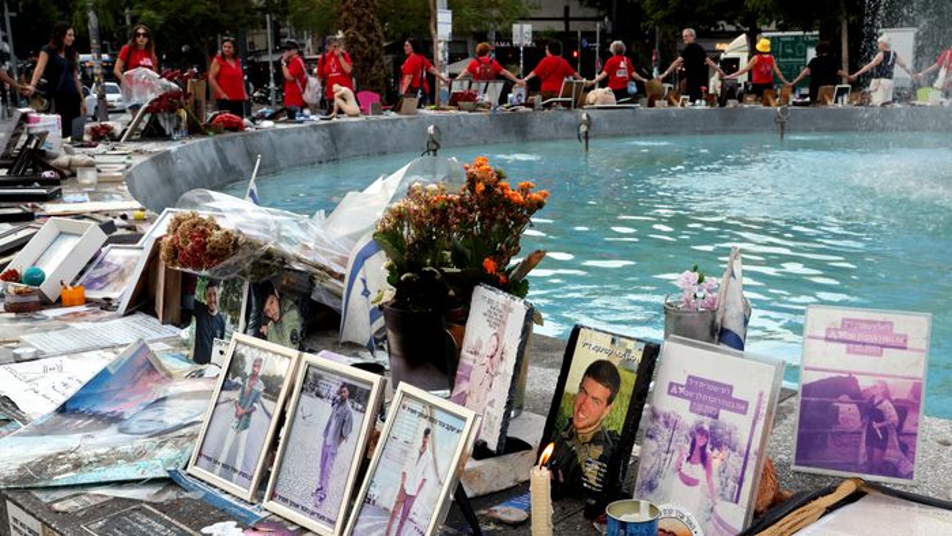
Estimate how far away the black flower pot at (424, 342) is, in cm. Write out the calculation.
Opposite edges: (425, 311), (425, 390)
True size ~ 25.2 cm
Size in pixels = 390 - 311 = 79 px
Focal length ~ 1130 px
Distance from the camera = focal length * true size / size in pixels = 1130 * 25.2 / 79 = 360.5 cm
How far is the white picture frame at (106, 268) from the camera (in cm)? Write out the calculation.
Opposite edges: (133, 245), (90, 299)
True size ~ 35.2 cm
Size in pixels = sqrt((133 - 90)**2 + (299 - 245)**2) = 69 px
Distance from the camera = focal length * true size / size in pixels = 1130 * 35.2 / 69 = 576.5 cm
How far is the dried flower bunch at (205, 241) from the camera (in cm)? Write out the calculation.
Opposite edges: (161, 241), (239, 241)
True size ~ 29.3 cm
Size in pixels = 239 - 161 = 78 px
Distance from the camera = focal length * true size / size in pixels = 1130 * 29.3 / 78 = 424.5 cm
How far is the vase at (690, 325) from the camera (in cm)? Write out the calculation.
Opposite edges: (663, 319), (715, 325)
True size ~ 16.4 cm
Size in pixels = sqrt((715 - 663)**2 + (325 - 319)**2) = 52 px
Distance from the camera = focal length * true size / size in pixels = 1130 * 16.4 / 52 = 356.4 cm
